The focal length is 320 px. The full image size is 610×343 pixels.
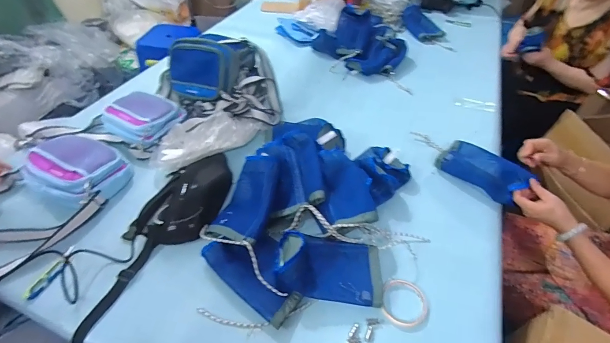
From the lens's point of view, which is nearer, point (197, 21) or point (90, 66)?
point (90, 66)

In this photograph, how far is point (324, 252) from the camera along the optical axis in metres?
0.680

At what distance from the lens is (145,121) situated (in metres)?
0.869

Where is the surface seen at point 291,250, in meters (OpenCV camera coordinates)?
(-0.025, 0.155, 0.633)

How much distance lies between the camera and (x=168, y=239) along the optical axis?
67.4 cm

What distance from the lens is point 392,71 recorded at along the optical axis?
1233 mm

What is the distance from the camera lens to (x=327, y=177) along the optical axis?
75.2 centimetres

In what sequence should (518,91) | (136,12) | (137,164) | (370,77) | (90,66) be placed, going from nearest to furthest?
(137,164) < (370,77) < (518,91) < (90,66) < (136,12)

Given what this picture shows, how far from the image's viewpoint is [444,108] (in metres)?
1.063

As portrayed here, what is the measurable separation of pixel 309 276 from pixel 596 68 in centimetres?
139.1

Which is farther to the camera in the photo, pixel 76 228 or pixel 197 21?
pixel 197 21

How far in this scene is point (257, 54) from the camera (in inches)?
40.02

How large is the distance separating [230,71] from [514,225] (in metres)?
0.953

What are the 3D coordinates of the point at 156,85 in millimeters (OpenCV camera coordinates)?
(-502, -292, 1094)

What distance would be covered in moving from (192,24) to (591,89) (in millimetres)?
2262

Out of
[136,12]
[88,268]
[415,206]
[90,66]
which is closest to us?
[88,268]

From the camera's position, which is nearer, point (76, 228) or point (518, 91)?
point (76, 228)

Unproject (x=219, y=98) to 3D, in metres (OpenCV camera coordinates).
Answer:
(-0.240, -0.204, 0.910)

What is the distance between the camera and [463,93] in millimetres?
1119

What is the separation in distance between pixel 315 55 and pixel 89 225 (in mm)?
996

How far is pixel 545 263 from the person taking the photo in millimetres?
914

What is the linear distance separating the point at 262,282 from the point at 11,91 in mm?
1699

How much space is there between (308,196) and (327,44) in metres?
0.835
